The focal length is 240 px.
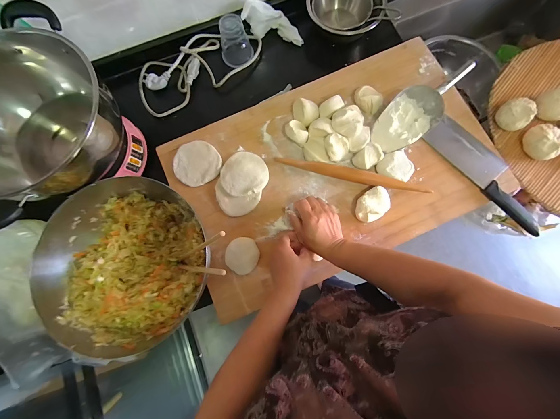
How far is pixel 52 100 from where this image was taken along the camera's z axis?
44.0 cm

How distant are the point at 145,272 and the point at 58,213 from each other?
0.548 feet

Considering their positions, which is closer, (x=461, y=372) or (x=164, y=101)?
(x=461, y=372)

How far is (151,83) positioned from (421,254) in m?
1.296

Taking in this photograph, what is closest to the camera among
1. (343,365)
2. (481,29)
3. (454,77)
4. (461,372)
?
(461,372)

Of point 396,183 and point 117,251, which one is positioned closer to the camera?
point 117,251

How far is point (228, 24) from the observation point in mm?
513

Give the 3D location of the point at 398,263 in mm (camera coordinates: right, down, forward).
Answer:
(174, 80, 358)

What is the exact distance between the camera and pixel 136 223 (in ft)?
1.459

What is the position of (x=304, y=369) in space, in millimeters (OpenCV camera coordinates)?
(23, 156, 236)

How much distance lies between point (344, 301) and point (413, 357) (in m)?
0.177

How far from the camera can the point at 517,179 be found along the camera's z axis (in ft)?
1.621

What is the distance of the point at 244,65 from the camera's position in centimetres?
56.9

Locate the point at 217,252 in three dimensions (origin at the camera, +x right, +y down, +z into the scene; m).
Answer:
(-0.124, 0.086, 0.481)

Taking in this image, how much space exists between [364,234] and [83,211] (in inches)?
20.44

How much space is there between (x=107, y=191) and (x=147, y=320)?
239 mm

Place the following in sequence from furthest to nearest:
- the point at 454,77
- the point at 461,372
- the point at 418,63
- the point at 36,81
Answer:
the point at 418,63, the point at 454,77, the point at 36,81, the point at 461,372

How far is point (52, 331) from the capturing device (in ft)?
1.193

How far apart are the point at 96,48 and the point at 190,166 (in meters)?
0.325

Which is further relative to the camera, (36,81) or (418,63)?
(418,63)

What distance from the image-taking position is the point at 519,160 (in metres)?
0.499

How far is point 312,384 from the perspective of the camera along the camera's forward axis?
0.705 ft

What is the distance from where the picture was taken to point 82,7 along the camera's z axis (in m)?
0.463
